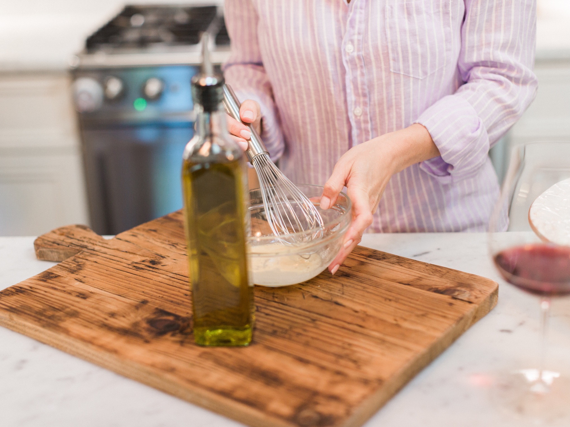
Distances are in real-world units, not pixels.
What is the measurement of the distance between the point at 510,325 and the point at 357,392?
0.75 feet

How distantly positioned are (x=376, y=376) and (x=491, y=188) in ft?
2.18

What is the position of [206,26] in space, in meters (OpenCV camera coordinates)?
(-0.24, -0.56, 1.70)

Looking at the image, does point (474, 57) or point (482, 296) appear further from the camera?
point (474, 57)

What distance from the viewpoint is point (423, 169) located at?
961 mm

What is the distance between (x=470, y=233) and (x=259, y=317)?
453 millimetres

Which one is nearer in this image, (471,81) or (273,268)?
(273,268)

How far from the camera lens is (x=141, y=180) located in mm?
1636

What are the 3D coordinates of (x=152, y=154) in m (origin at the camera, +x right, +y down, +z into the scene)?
(-0.38, -0.17, 1.61)

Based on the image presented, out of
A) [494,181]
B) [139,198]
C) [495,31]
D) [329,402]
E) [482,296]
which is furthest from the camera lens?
[139,198]

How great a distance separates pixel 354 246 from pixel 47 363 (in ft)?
1.22

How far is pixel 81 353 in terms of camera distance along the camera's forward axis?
0.59 metres

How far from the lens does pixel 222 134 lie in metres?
0.49

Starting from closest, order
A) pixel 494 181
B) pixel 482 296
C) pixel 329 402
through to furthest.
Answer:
pixel 329 402 < pixel 482 296 < pixel 494 181

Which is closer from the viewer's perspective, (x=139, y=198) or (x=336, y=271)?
(x=336, y=271)

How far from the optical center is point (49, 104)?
62.7 inches

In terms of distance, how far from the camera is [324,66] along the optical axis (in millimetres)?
948

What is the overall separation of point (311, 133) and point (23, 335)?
0.59 metres

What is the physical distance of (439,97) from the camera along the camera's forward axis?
3.19 ft

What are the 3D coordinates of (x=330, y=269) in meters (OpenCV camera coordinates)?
(0.06, 0.07, 0.69)

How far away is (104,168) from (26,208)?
0.97 ft

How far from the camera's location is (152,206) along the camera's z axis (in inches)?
65.7

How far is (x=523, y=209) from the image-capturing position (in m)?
0.52
